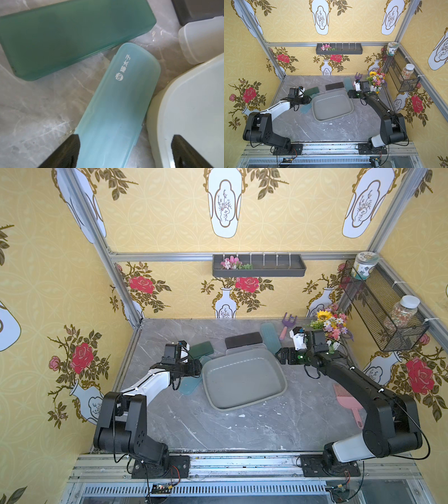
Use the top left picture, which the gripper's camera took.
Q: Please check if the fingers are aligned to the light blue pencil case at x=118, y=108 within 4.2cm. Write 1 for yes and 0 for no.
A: 1
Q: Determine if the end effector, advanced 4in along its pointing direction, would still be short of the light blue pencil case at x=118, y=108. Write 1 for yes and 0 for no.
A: 0
